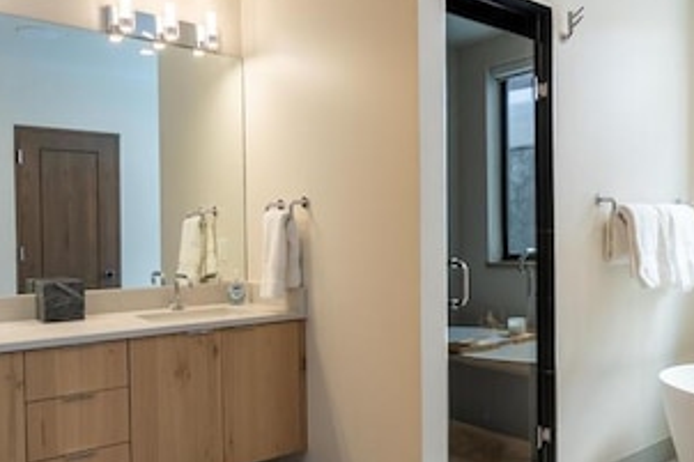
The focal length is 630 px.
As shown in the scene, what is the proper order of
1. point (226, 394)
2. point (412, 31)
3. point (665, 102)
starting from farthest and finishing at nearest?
point (665, 102), point (226, 394), point (412, 31)

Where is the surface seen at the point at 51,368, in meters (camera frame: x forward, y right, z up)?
(2.26, -1.00, -0.48)

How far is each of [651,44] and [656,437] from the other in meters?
2.02

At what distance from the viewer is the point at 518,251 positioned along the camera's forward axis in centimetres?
392

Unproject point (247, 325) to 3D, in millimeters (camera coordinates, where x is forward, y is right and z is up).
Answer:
(2705, -408, -402)

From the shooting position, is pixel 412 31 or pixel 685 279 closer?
pixel 412 31

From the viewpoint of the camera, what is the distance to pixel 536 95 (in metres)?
2.72

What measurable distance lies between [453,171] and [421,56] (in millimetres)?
2104

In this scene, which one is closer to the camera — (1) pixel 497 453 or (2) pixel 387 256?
(2) pixel 387 256

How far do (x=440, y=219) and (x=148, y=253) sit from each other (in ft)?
4.78

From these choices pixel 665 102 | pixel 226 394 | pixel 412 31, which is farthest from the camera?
pixel 665 102

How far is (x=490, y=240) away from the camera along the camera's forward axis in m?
4.06

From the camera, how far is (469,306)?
4.14 meters

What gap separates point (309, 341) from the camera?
280cm

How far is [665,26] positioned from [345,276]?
2.18 metres

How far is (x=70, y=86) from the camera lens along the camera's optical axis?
2857 millimetres

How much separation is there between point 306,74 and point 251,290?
110 cm

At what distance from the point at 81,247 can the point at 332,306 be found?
113cm

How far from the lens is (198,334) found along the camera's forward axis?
8.46 feet

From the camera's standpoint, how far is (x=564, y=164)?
2.69 metres

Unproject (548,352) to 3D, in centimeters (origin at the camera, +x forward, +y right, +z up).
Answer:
(268, 88, -53)

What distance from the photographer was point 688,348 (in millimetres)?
3373

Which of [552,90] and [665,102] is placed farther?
[665,102]
